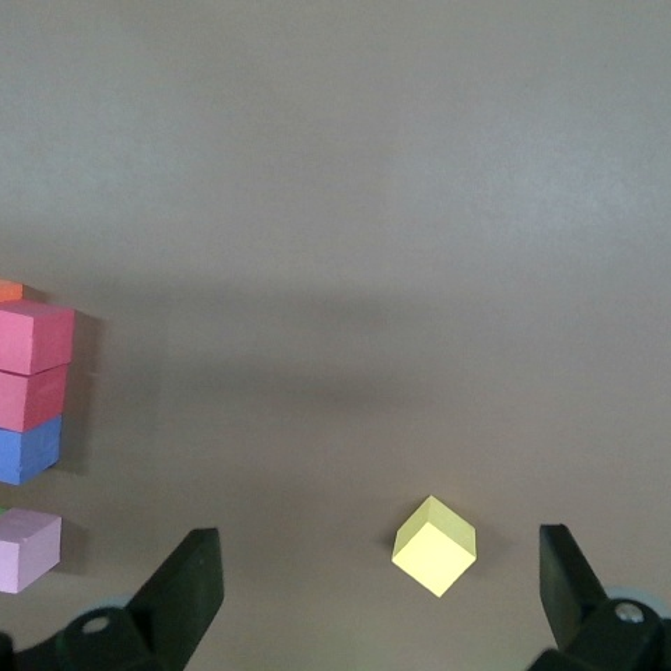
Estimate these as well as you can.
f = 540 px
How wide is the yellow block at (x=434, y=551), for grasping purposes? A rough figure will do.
3 in.
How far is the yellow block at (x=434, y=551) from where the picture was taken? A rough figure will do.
21 in.
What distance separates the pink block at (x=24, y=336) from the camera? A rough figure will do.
21 in.
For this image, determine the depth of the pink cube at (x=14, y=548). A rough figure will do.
22 in.
